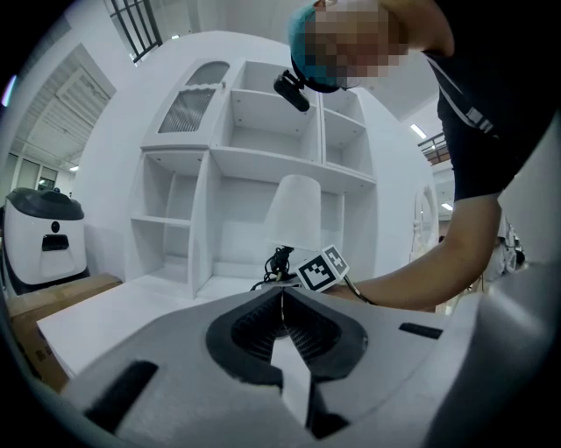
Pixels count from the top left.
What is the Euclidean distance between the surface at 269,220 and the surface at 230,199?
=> about 42.2 cm
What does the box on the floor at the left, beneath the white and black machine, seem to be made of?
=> Brown cardboard
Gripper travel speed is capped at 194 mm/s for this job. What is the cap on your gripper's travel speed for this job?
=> The gripper's travel speed is capped at 194 mm/s.
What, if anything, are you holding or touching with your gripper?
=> I can't tell for certain, but there is a thin white piece between the black ribbed fingers of my gripper.
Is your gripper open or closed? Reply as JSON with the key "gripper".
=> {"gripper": "closed"}
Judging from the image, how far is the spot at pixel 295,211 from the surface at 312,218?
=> about 3.9 cm
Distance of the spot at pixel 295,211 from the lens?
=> about 26.3 cm
